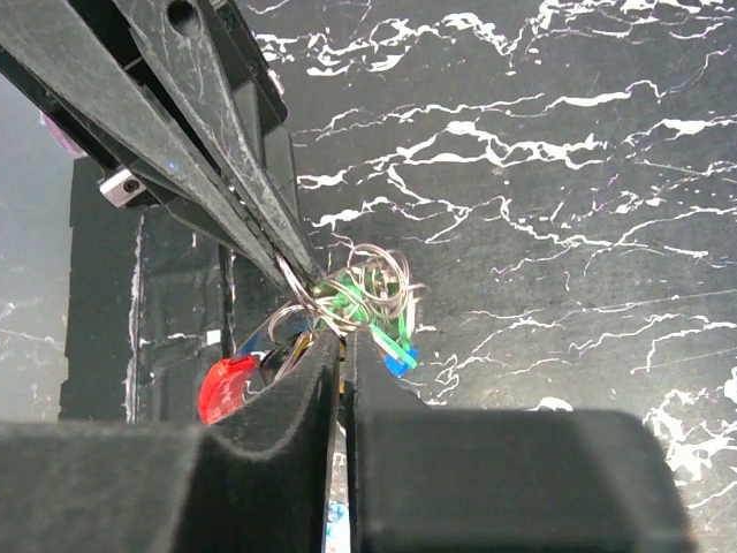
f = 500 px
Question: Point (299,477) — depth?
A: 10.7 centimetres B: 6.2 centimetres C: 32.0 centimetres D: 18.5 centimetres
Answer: B: 6.2 centimetres

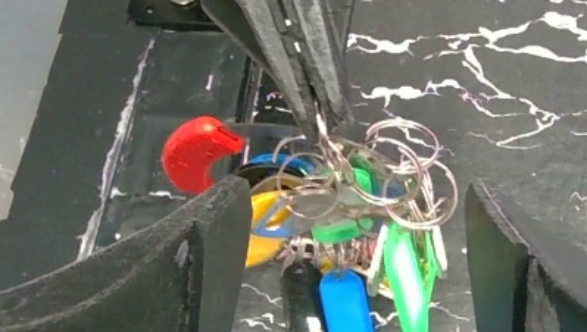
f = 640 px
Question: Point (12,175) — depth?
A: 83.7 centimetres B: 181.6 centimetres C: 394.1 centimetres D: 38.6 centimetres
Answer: D: 38.6 centimetres

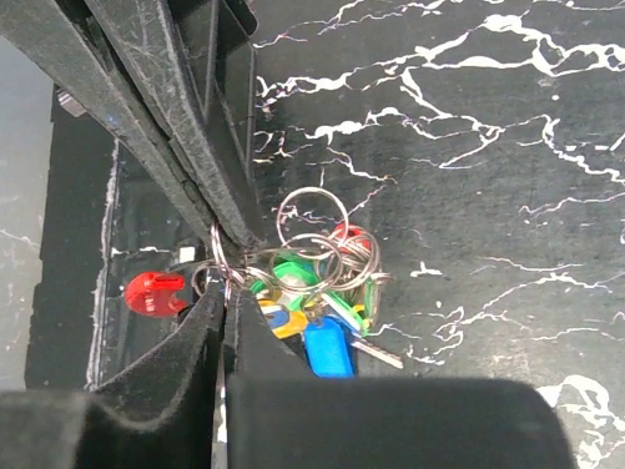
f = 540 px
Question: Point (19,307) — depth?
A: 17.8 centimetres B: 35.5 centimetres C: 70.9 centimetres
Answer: B: 35.5 centimetres

